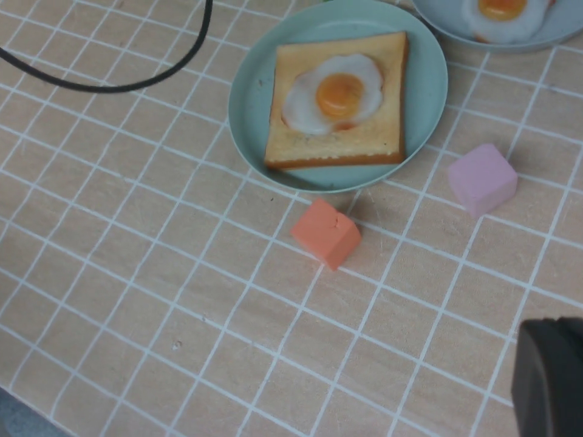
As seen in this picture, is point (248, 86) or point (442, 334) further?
point (248, 86)

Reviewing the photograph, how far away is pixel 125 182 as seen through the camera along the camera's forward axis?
515 millimetres

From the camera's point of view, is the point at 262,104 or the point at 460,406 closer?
the point at 460,406

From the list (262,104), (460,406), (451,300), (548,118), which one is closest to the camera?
(460,406)

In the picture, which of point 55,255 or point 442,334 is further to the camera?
point 55,255

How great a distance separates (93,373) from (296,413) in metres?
0.173

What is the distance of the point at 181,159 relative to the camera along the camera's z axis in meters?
0.506

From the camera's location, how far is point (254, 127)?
49.0cm

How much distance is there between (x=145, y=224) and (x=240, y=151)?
10.7 cm

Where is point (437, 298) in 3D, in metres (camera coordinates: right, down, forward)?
(0.105, 0.058, 0.390)

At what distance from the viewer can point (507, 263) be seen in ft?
1.262

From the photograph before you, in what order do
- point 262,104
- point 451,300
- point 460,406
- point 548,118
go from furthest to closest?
1. point 262,104
2. point 548,118
3. point 451,300
4. point 460,406

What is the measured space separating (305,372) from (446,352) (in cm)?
10.2

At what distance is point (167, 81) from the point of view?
0.547 m

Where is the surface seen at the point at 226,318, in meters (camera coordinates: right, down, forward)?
(-0.051, 0.079, 0.435)

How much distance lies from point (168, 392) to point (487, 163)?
0.292 meters

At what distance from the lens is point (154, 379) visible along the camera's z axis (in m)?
0.434

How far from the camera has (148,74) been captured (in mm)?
557

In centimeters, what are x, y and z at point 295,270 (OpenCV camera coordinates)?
(0.3, 4.1, 43.2)

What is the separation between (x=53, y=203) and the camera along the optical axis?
1.737ft

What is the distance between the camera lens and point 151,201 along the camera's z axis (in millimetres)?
499

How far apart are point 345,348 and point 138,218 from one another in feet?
0.725

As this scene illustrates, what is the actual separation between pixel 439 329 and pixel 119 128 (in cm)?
35.1
